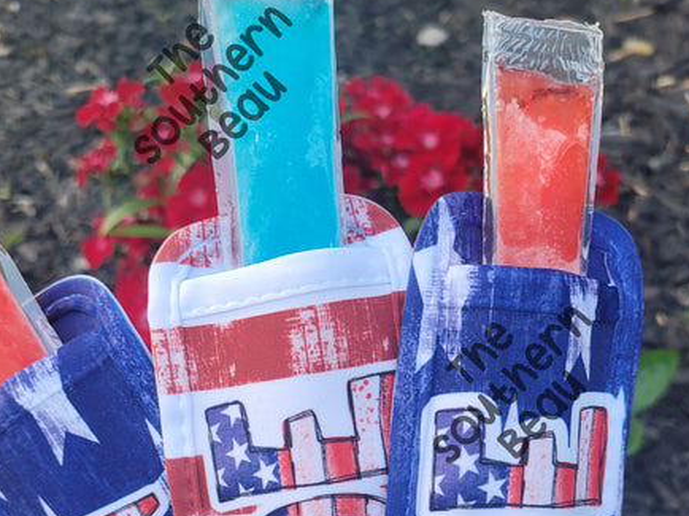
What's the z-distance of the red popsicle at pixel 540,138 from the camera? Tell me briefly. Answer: Roughly 363 mm.
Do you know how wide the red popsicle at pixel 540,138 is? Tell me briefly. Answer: Roughly 27 mm.
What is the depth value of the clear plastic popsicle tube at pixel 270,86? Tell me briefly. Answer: Depth: 356 mm.
